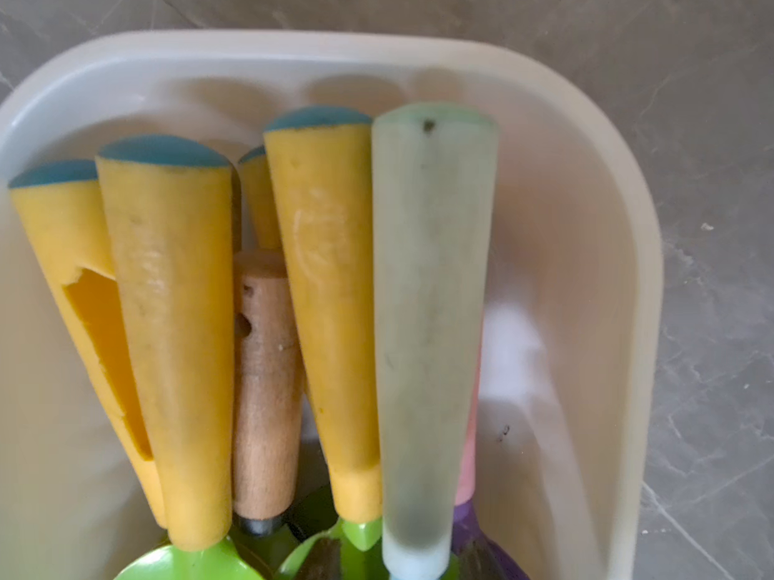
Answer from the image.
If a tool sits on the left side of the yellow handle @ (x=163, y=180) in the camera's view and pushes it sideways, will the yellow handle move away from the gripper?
no
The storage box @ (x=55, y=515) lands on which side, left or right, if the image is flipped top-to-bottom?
left
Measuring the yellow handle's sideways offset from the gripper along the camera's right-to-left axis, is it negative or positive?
positive
